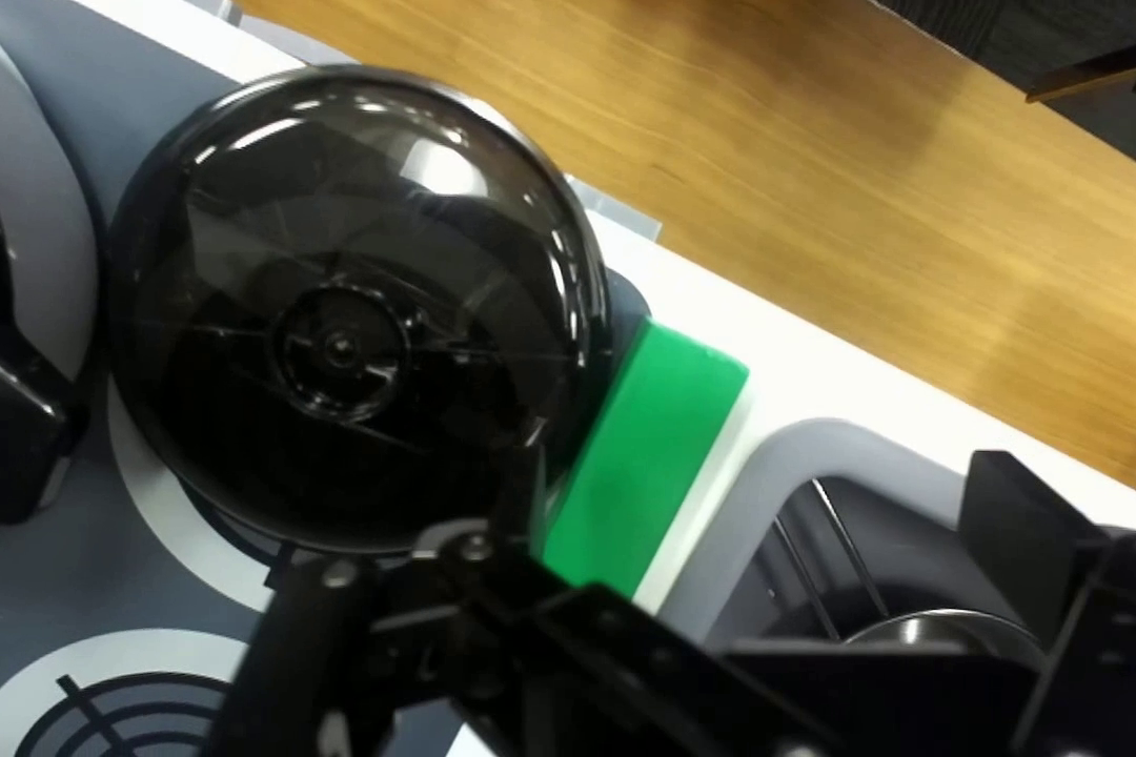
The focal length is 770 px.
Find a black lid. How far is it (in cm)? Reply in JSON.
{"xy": [359, 308], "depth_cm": 18.2}
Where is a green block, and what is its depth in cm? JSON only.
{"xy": [677, 387], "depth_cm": 19.2}
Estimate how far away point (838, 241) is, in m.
0.728
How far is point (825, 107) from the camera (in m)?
0.695
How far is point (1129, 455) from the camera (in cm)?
81.8
